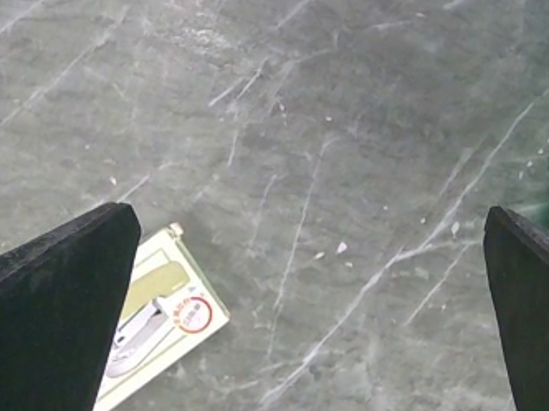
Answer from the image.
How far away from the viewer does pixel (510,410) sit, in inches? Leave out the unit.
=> 14
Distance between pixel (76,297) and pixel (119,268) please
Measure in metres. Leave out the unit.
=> 0.02
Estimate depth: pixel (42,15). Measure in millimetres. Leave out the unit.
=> 343
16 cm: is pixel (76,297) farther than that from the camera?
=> no
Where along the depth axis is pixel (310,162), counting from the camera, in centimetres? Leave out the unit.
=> 36
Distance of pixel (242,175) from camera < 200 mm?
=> no
